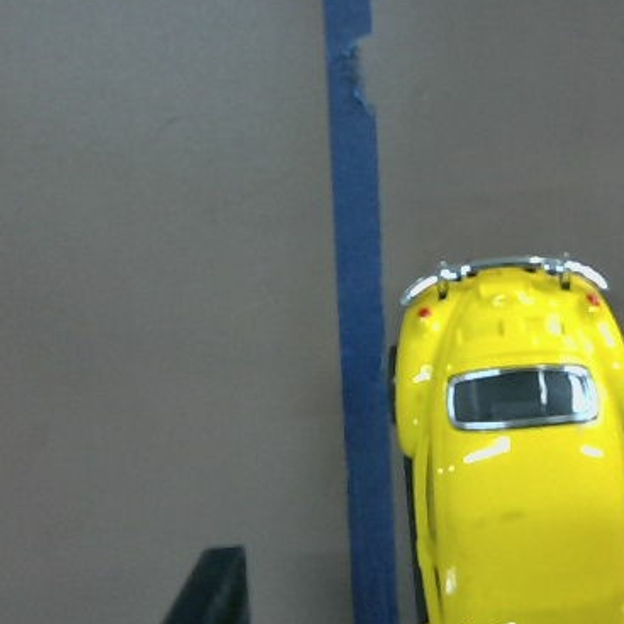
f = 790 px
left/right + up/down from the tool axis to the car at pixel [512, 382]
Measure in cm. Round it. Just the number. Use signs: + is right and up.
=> (+0, +4)
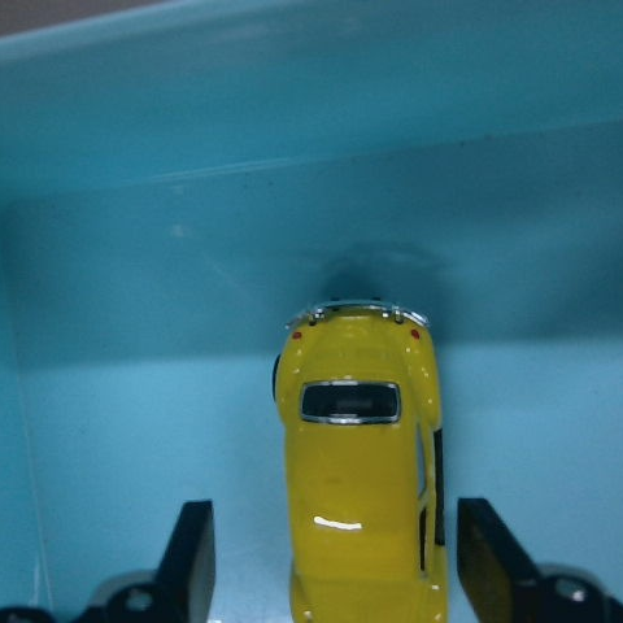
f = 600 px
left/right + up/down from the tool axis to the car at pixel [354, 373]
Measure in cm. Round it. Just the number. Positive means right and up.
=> (+1, +4)
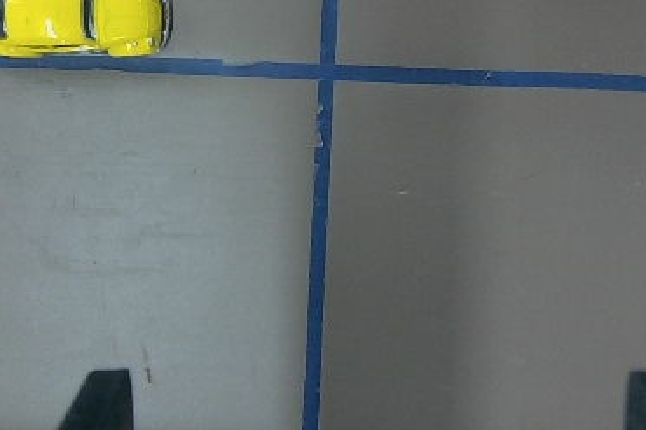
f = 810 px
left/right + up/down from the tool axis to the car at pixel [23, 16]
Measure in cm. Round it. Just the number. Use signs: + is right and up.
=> (-18, +7)
